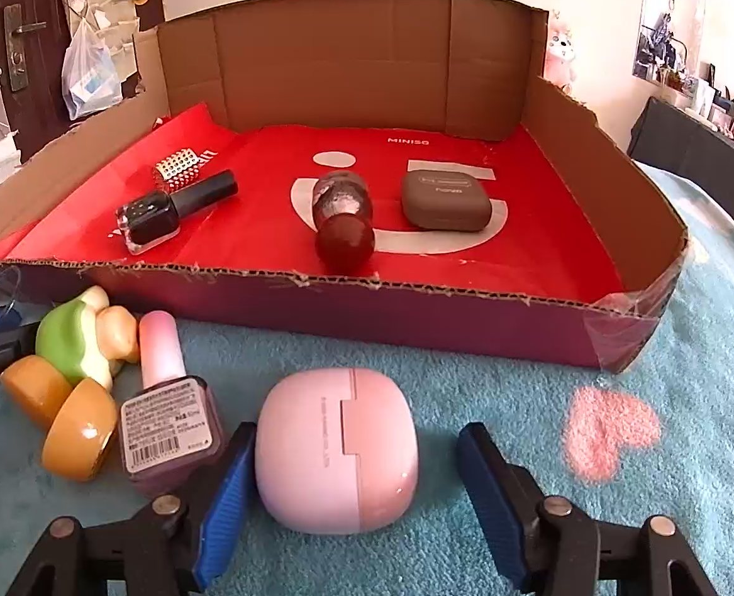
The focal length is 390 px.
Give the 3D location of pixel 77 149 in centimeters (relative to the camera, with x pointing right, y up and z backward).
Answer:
(-22.6, 12.5, -22.5)

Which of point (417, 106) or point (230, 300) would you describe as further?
point (417, 106)

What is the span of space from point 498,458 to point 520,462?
0.028 metres

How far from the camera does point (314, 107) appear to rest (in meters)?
0.322

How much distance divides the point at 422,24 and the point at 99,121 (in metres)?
0.277

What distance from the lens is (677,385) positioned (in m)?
0.128

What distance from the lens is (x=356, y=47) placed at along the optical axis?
0.919 ft

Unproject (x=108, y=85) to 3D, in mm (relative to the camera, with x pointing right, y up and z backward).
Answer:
(-719, 624, -787)

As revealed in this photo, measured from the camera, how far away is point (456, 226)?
0.198m

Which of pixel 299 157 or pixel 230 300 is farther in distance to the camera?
pixel 299 157

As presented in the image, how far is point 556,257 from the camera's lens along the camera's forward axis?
176 mm

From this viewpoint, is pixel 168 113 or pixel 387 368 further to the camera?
pixel 168 113

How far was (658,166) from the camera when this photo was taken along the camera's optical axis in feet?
3.279

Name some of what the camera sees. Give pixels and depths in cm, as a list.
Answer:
- pink case (337, 455): 8.9 cm
- grey case (445, 202): 19.4 cm
- pink-capped bottle (164, 404): 10.5 cm

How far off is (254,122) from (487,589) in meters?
0.388

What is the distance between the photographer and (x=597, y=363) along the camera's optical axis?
0.432 ft

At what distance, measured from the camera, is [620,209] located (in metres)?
0.134

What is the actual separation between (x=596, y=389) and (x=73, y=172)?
36.2 centimetres
